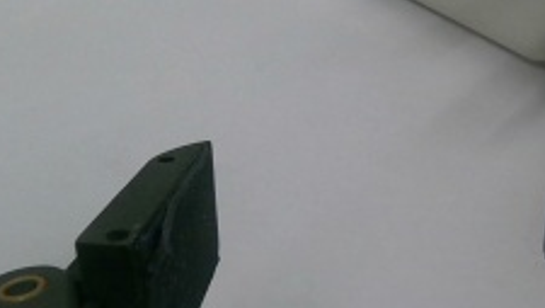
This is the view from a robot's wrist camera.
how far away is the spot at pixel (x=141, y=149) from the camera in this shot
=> That's 8.9 in.
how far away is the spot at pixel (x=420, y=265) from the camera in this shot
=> That's 8.0 in.
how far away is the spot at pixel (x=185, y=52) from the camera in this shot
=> That's 11.3 in.
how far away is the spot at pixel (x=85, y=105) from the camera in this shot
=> That's 9.5 in.
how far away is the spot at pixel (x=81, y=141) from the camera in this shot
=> That's 8.7 in.
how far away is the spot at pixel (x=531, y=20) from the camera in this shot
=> That's 13.6 in.
